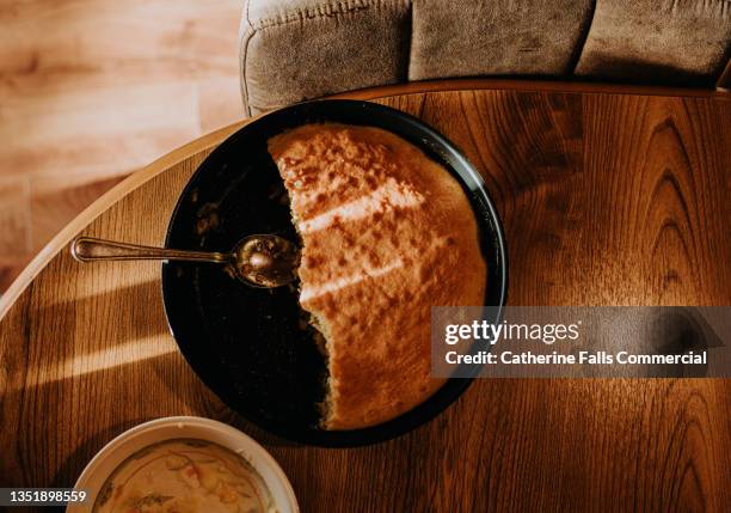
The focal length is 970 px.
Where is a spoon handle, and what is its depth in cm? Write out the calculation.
Pixel: (135, 251)
Edge pixels: (71, 248), (229, 258)
Size in the image = √((229 − 71)² + (258 − 248)²) = 158 px
True size ≈ 11.7 cm
Distance from the camera = focal length × true size / size in the image = 970 × 11.7 / 158 = 71.8 cm
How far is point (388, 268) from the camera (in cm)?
72.9
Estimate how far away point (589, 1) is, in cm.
87.4
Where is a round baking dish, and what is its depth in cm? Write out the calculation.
Pixel: (272, 318)
Edge pixels: (234, 409), (358, 103)
Size in the image = √((358 − 234)² + (409 − 103)²) = 330 px
True size ≈ 25.3 cm
Distance from the camera = focal length × true size / size in the image = 970 × 25.3 / 330 = 74.4 cm
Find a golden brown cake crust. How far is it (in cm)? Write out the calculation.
Pixel: (376, 261)
Edge pixels: (360, 127), (395, 414)
Size in the image = √((395 − 360)² + (414 − 127)²) = 289 px
True size ≈ 21.7 cm
Distance from the camera = focal length × true size / size in the image = 970 × 21.7 / 289 = 72.8 cm
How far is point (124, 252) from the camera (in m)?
0.719
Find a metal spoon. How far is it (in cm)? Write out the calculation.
Pixel: (240, 258)
Edge pixels: (71, 246), (298, 263)
Size in the image = √((298 − 71)² + (263 − 246)²) = 228 px
True size ≈ 17.2 cm
Distance from the camera = focal length × true size / size in the image = 970 × 17.2 / 228 = 73.2 cm
